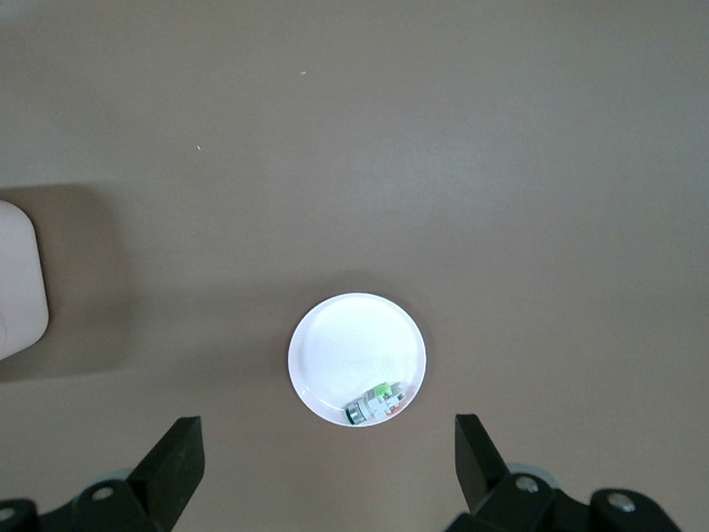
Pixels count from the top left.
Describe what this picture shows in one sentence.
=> A small item with white, green and clear parts lies on a round white dish on a plain grey-brown surface, with two dark gripper fingers at the bottom and part of a white object at the left edge.
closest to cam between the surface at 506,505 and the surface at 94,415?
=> Looks like the surface at 506,505.
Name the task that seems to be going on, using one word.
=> Grasping
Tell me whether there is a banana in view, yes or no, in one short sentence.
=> No, there is no banana in view.
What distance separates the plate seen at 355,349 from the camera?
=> The depth is 0.586 m.
